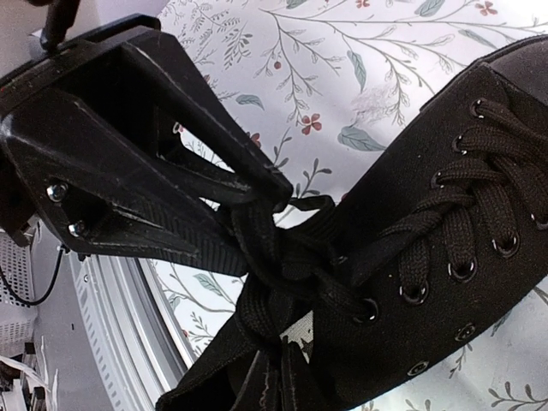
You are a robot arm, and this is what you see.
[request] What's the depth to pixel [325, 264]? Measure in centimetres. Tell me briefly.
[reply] Looks like 9.1 centimetres.
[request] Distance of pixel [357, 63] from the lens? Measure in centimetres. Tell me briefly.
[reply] I'd estimate 16.3 centimetres.
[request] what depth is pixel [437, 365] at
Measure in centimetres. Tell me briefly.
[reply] That's 10.7 centimetres.
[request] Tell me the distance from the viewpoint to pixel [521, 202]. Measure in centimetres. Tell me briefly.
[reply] About 6.6 centimetres from the camera.
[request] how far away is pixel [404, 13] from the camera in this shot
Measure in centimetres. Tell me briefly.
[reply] Around 14.9 centimetres.
